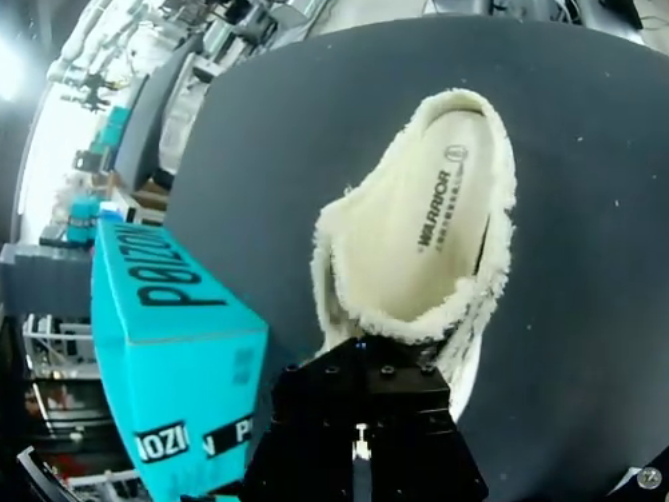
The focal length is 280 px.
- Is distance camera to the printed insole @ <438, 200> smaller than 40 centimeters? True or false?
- True.
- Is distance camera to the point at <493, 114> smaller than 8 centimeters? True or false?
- False.
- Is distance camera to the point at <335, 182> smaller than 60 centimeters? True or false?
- True.
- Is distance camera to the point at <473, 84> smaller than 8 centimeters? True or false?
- False.
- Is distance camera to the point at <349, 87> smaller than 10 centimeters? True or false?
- False.
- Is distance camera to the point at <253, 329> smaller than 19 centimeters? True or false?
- False.
